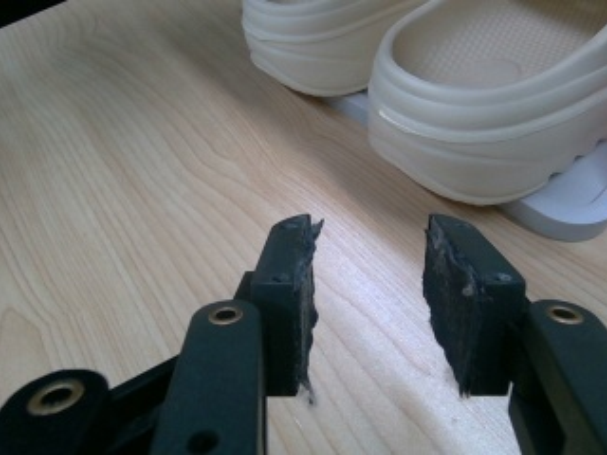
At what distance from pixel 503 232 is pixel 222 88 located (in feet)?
0.661

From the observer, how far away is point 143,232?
21.9 cm

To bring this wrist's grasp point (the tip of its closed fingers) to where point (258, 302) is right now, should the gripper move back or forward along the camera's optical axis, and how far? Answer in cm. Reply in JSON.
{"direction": "back", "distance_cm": 3.6}

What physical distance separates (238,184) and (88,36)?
24.2 cm

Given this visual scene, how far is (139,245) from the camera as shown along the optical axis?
215mm

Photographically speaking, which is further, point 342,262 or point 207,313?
point 342,262

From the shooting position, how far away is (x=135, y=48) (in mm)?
336

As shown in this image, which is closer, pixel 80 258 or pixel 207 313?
pixel 207 313

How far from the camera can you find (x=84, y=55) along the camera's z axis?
0.343m

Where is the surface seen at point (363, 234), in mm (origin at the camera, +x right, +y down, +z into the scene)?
(28, 3, 192)

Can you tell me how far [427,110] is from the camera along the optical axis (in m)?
0.145

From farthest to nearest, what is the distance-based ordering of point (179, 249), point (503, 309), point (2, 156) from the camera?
point (2, 156), point (179, 249), point (503, 309)

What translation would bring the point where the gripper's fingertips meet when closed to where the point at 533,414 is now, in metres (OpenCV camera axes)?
(0.020, 0.025, -0.046)

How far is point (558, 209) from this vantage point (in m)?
0.165

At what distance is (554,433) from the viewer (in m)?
0.061

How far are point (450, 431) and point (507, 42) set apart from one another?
17.1cm

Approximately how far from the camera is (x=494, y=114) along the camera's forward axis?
138mm

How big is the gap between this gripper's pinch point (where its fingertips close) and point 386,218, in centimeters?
8.6

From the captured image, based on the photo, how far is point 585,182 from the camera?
0.170 meters

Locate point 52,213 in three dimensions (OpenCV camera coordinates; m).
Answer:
(-0.139, -0.008, 0.241)

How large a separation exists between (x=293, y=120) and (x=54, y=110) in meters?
0.179

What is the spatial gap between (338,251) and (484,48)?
0.117 m

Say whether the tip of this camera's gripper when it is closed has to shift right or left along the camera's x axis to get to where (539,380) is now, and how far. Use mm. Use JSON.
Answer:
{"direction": "right", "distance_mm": 21}

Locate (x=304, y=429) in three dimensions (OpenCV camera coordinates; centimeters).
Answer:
(0.1, 7.3, 14.8)

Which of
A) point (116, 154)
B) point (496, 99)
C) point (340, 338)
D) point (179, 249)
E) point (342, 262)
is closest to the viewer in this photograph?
point (496, 99)

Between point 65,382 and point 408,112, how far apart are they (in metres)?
0.132

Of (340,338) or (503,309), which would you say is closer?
(503,309)
